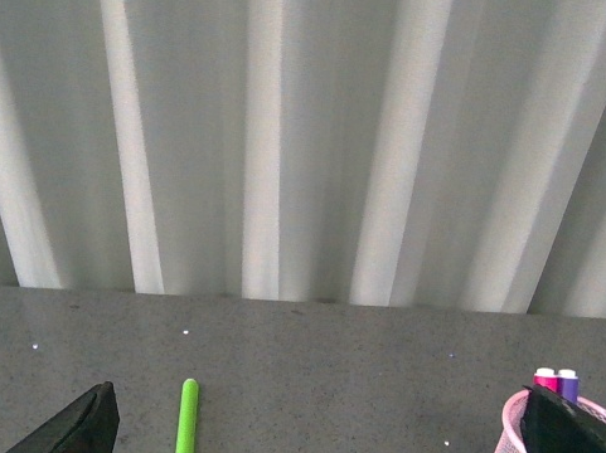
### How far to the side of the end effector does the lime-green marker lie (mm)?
Left: 82 mm

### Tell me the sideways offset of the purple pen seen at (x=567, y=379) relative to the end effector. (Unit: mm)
Right: 209 mm

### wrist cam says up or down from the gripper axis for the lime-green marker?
Down

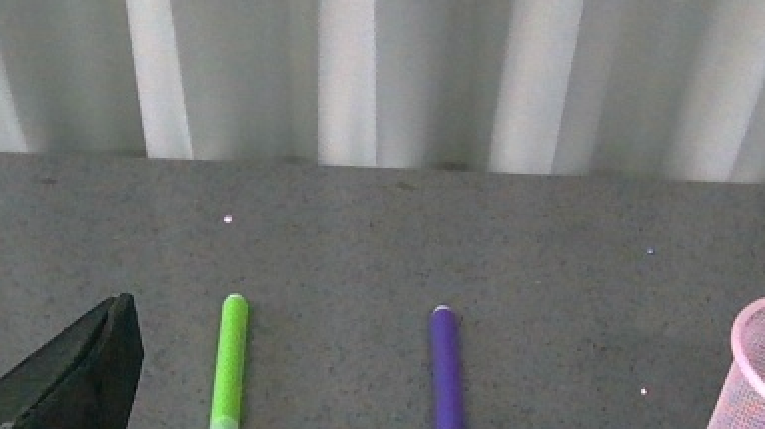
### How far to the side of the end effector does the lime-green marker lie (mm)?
Left: 94 mm

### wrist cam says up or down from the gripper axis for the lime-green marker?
Down

